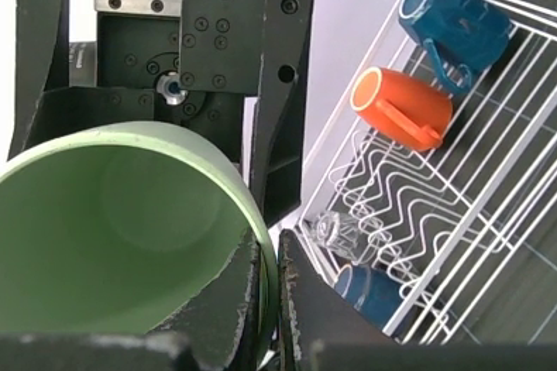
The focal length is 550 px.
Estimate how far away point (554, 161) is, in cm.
54.4
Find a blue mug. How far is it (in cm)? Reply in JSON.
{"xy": [463, 31], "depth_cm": 61.5}
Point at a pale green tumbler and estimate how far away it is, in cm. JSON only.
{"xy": [112, 222], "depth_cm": 18.7}
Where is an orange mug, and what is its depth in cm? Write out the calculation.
Pixel: (396, 102)
Endpoints: (355, 85), (445, 129)
Span in pixels = √((445 - 355)² + (129 - 85)²) = 100 px
Physical span ≈ 12.1 cm
Depth = focal length · physical span / span in pixels = 550 · 12.1 / 100 = 66.5 cm
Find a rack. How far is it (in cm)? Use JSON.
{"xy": [446, 215], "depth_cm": 65.1}
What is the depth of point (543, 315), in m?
0.502
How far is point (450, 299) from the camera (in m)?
0.599
